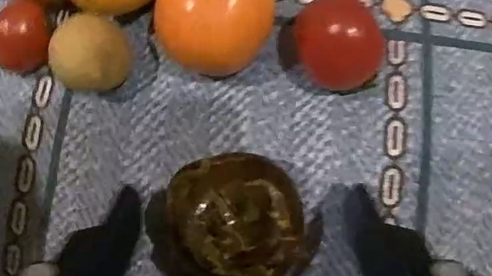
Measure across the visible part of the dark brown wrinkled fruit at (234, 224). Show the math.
Real size ≈ 3.8 cm
Edge pixels: (171, 240), (302, 208)
Apparent size = √((302 - 171)² + (240 - 208)²) = 135 px
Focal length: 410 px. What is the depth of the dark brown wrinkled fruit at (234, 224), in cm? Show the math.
Distance = focal length × real size / apparent size = 410 × 3.8 / 135 = 11.5 cm
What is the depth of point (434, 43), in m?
0.136
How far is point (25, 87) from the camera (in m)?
0.143
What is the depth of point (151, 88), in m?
0.140
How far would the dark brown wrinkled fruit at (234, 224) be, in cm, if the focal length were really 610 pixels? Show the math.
Distance = focal length × real size / apparent size = 610 × 3.8 / 135 = 17.2 cm
